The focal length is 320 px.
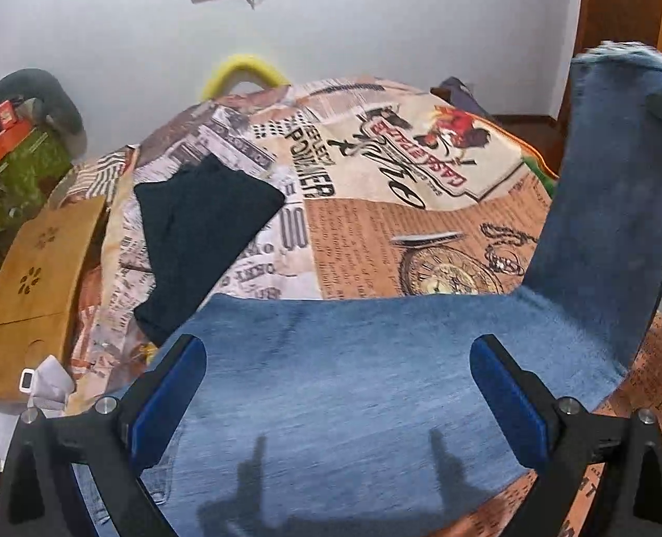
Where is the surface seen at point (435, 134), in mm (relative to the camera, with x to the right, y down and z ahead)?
(214, -273, 591)

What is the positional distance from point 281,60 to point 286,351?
1.459m

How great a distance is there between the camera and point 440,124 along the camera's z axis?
1.969 feet

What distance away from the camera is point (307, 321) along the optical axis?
0.273m

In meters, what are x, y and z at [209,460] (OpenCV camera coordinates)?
(-0.083, 0.132, 0.178)

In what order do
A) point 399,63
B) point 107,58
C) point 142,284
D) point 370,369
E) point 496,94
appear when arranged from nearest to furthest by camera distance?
point 370,369, point 142,284, point 107,58, point 399,63, point 496,94

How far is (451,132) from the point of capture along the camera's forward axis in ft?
1.911

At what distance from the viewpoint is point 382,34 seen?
1255 millimetres

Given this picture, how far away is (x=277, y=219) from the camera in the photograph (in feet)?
1.222

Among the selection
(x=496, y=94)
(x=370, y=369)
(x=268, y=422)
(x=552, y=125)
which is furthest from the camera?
(x=552, y=125)

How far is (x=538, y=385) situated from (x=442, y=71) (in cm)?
189.3

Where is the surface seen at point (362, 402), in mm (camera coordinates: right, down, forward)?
(22, 94, 210)

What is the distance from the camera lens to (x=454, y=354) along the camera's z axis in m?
0.239

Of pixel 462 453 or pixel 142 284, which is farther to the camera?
pixel 142 284

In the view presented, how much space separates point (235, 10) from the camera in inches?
39.71

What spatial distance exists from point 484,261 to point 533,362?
7.59 inches

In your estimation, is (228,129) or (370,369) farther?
(228,129)

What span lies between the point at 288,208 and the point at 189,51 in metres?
1.283

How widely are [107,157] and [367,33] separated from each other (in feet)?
4.203

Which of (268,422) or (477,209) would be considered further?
(477,209)

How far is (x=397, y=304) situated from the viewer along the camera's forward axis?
0.936 ft

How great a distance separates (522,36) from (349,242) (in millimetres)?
2061

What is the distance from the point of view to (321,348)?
251 mm
